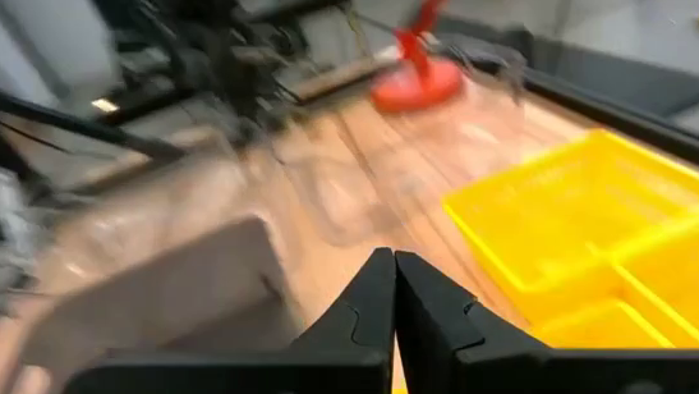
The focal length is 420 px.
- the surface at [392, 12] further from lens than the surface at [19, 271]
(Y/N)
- Y
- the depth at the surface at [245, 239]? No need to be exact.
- 367 mm
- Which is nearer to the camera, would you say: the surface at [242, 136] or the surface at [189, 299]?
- The surface at [189, 299]
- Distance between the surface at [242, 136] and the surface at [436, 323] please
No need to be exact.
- 643 mm
